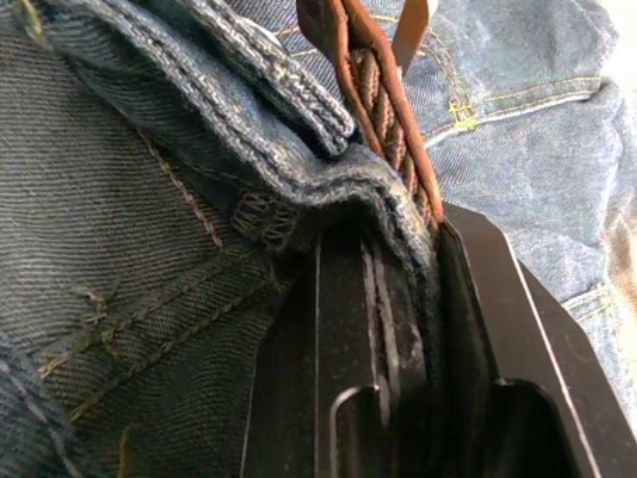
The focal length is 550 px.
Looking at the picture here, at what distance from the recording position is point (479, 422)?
0.193 feet

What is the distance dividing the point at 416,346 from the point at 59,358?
5.2cm

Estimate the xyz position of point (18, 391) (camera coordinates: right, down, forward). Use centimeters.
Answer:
(-4.1, 2.1, 7.8)

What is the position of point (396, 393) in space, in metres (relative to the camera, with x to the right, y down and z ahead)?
(0.009, 0.018, 0.064)

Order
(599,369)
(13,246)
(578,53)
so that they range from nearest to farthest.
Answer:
(599,369), (13,246), (578,53)

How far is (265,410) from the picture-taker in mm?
58

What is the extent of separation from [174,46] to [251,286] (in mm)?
46

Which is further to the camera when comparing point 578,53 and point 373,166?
point 578,53

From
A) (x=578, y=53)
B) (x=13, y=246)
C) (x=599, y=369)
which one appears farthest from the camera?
(x=578, y=53)

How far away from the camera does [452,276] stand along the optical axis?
69 millimetres

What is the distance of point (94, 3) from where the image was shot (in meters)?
0.07

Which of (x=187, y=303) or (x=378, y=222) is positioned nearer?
(x=378, y=222)

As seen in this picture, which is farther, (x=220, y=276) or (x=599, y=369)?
(x=220, y=276)

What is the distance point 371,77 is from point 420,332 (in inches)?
1.44

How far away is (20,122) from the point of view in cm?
9.1

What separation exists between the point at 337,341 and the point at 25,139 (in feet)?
0.21

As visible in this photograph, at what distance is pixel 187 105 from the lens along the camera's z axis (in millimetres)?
79

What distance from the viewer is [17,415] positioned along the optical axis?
7.7 cm

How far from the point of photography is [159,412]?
8.7cm

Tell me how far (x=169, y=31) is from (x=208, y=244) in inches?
1.57

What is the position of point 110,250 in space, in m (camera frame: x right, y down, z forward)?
(-0.034, 0.002, 0.092)

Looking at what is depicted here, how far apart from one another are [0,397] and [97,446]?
0.01 meters

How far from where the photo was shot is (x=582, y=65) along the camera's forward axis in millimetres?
231
